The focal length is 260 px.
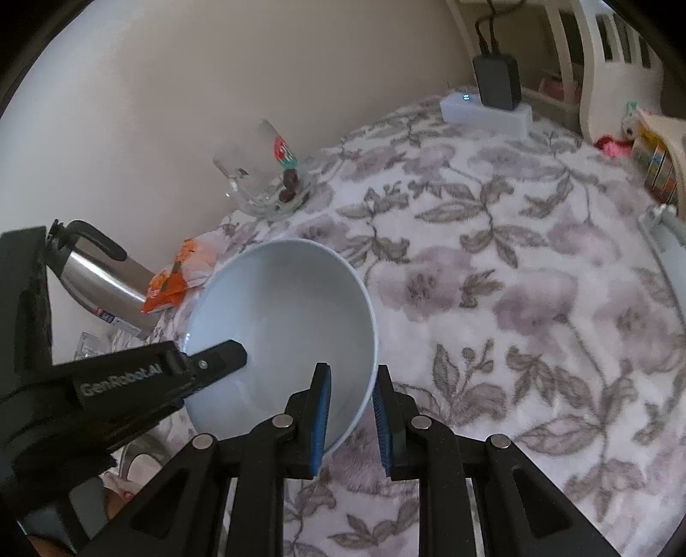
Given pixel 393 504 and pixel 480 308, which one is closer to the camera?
pixel 393 504

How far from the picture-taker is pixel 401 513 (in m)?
0.120

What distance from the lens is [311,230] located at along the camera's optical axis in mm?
274

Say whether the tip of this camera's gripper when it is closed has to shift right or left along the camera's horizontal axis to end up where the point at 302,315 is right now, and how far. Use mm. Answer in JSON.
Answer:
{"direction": "left", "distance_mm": 27}

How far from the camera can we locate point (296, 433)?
0.241 ft

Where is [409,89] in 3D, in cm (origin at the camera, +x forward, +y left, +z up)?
(33.7, -10.7, 36.9)

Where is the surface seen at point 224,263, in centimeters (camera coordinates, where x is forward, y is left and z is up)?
(33.4, 17.0, 5.3)

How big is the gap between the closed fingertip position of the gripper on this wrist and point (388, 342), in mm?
58

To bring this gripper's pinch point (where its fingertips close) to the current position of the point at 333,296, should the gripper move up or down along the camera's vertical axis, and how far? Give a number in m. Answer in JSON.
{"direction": "up", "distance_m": 0.039}

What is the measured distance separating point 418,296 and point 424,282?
0.46 inches

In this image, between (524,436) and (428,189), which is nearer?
(524,436)

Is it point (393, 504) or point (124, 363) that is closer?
point (124, 363)

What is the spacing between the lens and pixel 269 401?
0.451 feet

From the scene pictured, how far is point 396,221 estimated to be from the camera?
22.6cm

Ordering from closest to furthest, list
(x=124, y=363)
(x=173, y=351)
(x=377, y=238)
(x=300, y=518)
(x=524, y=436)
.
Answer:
(x=124, y=363) → (x=173, y=351) → (x=524, y=436) → (x=300, y=518) → (x=377, y=238)

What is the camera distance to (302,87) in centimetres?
30.8

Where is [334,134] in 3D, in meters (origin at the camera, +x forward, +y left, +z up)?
(0.382, 0.022, 0.285)

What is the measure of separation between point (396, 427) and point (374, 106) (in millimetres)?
467

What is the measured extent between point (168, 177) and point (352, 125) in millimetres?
335

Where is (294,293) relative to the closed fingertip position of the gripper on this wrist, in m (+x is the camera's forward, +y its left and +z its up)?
(0.020, 0.032, 0.041)

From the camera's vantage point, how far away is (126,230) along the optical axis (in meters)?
0.380

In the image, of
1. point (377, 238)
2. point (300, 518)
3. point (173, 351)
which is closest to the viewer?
point (173, 351)

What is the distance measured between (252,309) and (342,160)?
0.859 ft

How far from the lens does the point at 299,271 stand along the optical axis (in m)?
0.143

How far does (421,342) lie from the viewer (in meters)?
0.169

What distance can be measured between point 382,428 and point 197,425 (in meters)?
0.100

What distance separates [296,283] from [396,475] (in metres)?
0.112
